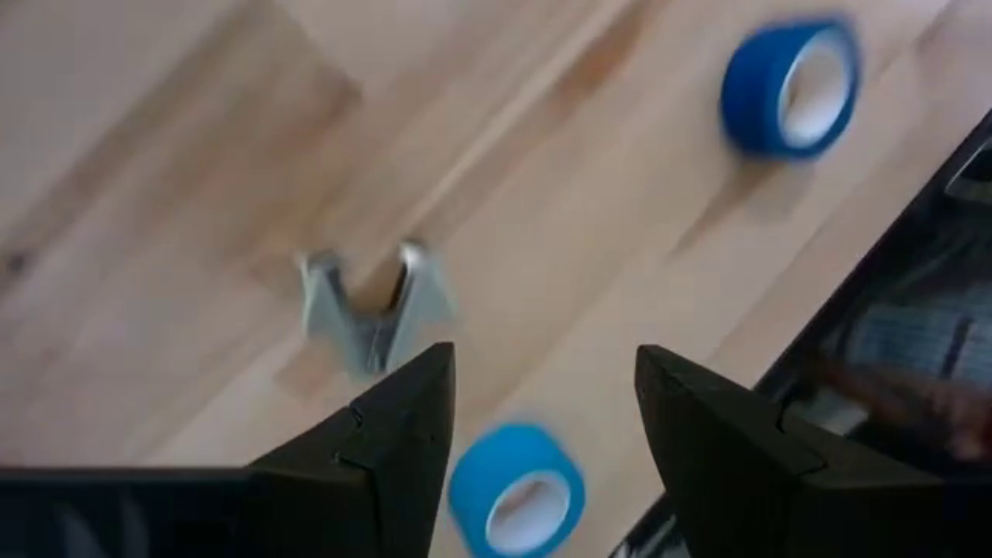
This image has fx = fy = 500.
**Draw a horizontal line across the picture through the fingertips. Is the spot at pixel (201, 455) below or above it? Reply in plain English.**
The spot at pixel (201, 455) appears below the fingertips in the picture.

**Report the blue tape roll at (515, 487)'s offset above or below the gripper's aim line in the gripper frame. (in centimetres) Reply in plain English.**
The up/down move of the end effector in its own frame that lines it up with the blue tape roll at (515, 487) is 10 centimeters down.

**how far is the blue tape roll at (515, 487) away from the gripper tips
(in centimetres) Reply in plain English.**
Straight-line range from the fingertips to the blue tape roll at (515, 487): 13 centimeters.

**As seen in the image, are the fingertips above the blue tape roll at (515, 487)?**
Yes.

